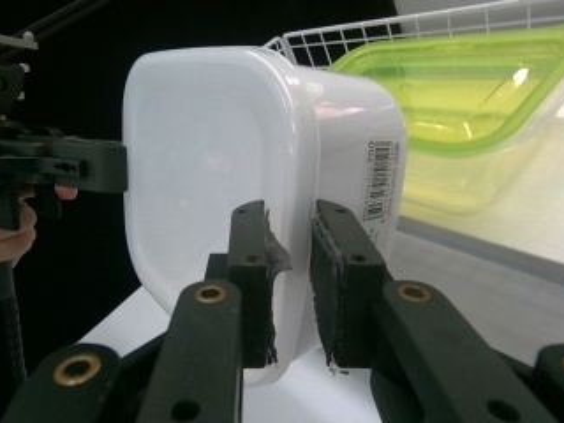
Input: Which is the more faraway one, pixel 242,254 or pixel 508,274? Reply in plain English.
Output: Pixel 508,274 lies farther out.
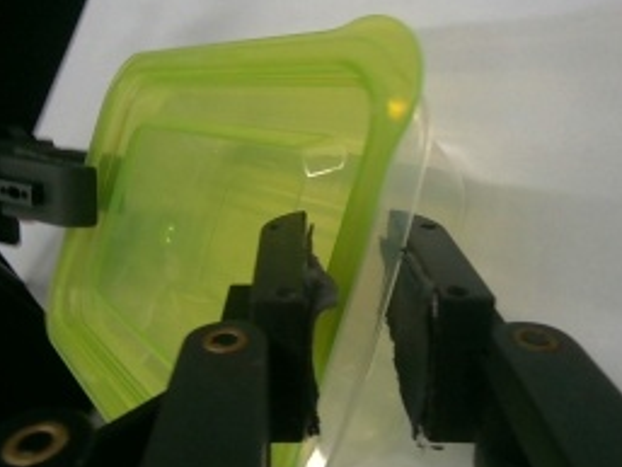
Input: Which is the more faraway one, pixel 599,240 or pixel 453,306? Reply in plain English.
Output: Pixel 599,240 lies farther out.
